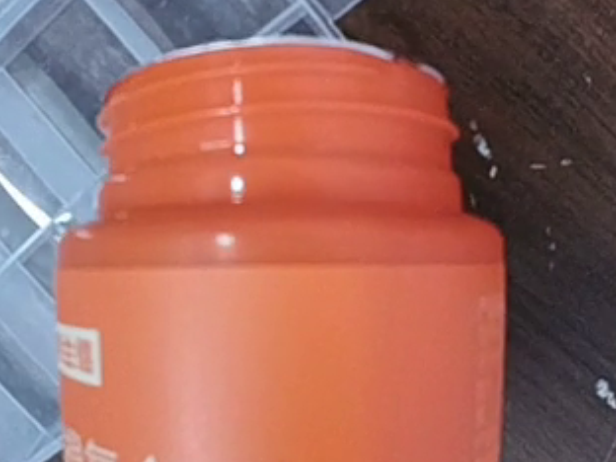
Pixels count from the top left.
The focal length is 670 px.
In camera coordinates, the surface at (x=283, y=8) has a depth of twelve centimetres.
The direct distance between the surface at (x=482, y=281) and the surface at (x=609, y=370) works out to nine centimetres.
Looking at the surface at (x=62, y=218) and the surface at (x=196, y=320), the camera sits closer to the surface at (x=196, y=320).
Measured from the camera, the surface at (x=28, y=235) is twelve centimetres away.
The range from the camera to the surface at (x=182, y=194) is six centimetres.
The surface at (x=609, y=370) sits thirteen centimetres from the camera.
